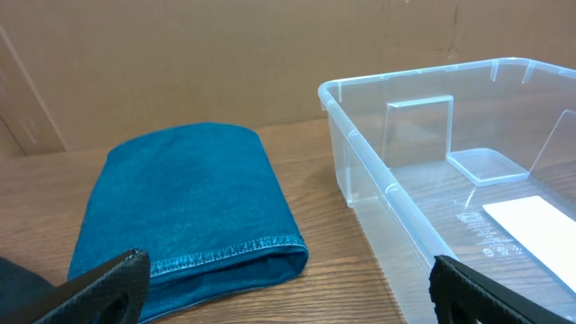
**I'd like the distance from the camera to the cardboard wall at pixel 226,54. (in inches)**
21.4

**Work out how far the point at 152,110 is from the camera's viewpoint. (in inches)**
22.9

**What's the as-the-crow-flies distance from the point at 546,140 to the cardboard wall at pixel 226,54? (in inches)**
19.7

**Find the distance between the point at 152,110 and the point at 165,189. (in inches)**
12.3

**What's the range from the camera to the point at 165,189? (in inches)**
13.1

**quick q: the point at 346,49 under 10 inches from the cam?**
nope

**between the point at 313,46 and the point at 438,170 which is further from camera**
point at 313,46

**Depth to the point at 546,140, please. (in inches)**
13.6

